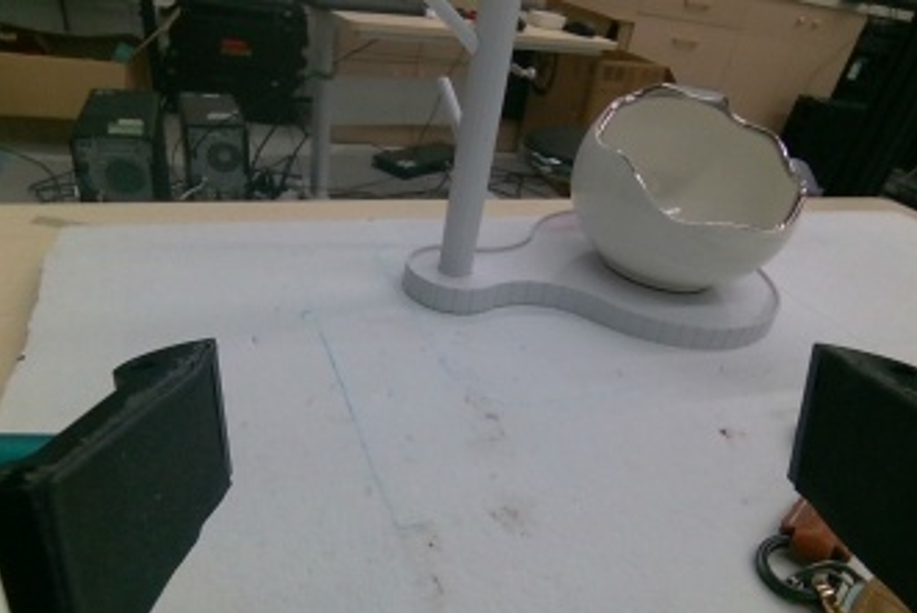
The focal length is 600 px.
Input: Which way, left or right, is the correct direction to pan the camera to centre the white bowl @ [688, 187]?
[a] right [b] left
Output: [a] right
Input: To get the white bowl @ [688, 187] more centred, should the arm rotate the camera a bit right?
[a] yes [b] no
Output: [a] yes
